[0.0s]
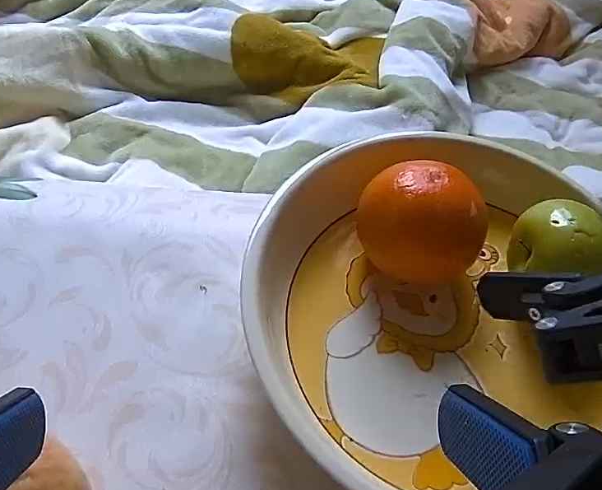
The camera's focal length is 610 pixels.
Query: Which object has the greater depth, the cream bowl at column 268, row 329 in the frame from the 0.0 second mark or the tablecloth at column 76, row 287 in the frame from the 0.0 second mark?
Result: the tablecloth
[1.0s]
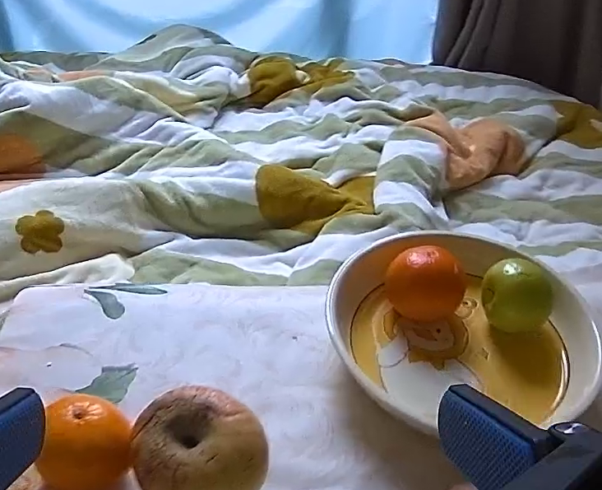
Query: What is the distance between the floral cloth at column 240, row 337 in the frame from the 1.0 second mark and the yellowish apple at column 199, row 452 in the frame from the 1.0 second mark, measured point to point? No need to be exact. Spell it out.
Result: fourteen centimetres
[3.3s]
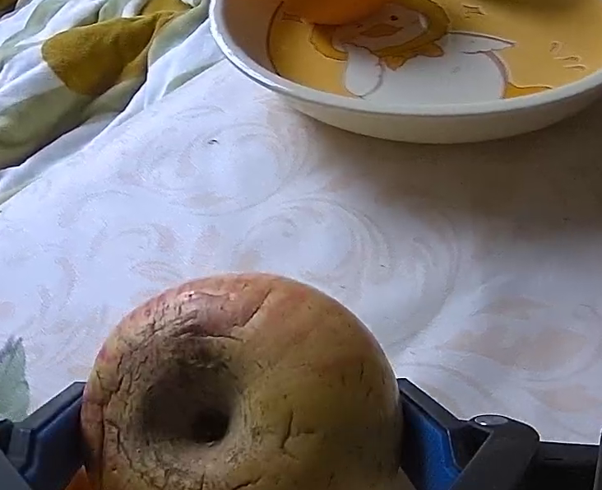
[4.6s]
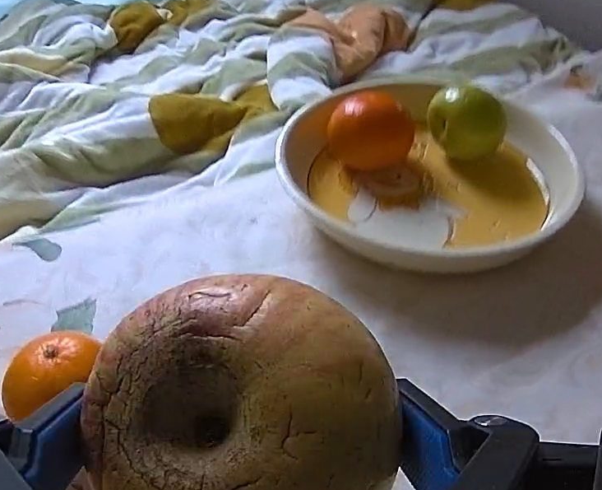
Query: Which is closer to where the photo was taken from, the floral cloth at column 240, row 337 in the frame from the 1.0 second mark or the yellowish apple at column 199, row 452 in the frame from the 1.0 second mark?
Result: the yellowish apple
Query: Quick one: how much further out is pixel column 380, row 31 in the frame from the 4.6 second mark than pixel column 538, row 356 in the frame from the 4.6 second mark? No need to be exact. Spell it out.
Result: sixty-nine centimetres
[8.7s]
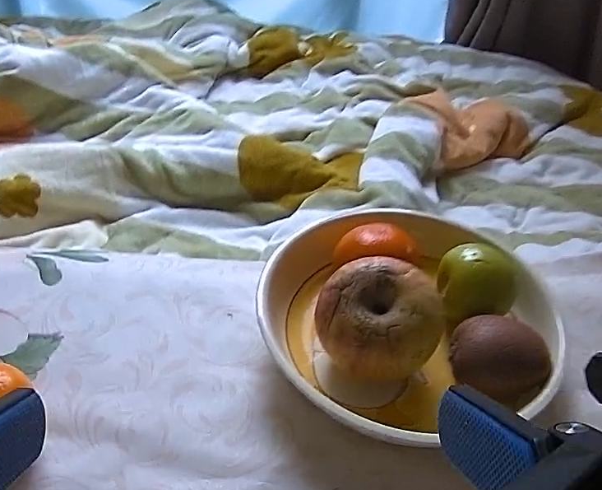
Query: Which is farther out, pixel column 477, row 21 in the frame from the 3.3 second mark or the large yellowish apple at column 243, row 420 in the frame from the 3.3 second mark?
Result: pixel column 477, row 21 in the frame from the 3.3 second mark
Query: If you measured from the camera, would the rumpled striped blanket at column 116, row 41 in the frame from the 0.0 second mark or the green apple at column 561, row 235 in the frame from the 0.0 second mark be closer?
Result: the green apple
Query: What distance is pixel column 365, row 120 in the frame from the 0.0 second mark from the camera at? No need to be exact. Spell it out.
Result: fifty-three centimetres
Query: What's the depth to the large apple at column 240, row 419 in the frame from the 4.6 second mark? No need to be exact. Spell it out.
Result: eleven centimetres
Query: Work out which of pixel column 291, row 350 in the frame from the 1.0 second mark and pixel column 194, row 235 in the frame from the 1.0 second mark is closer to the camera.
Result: pixel column 291, row 350 in the frame from the 1.0 second mark
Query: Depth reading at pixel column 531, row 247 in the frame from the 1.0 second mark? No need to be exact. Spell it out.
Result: eighty-two centimetres
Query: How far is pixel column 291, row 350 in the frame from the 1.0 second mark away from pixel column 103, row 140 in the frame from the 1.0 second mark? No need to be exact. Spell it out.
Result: sixty-four centimetres
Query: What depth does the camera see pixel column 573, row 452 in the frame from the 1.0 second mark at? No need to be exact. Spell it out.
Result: nine centimetres
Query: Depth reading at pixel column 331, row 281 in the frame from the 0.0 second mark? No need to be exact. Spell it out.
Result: twenty-seven centimetres
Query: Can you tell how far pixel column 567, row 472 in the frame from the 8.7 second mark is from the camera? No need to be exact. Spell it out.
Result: eight centimetres
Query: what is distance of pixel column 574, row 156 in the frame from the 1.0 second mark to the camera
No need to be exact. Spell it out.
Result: one hundred four centimetres
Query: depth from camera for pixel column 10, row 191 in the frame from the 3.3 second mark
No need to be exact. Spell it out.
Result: fifty-four centimetres
